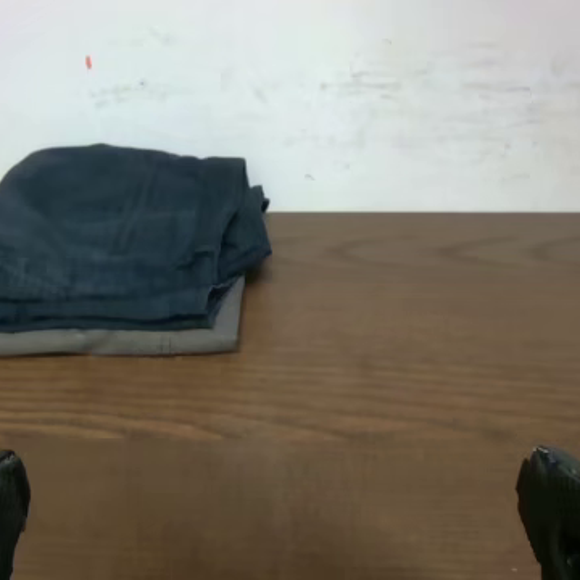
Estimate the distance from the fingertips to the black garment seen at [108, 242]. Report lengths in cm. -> 38.6 centimetres
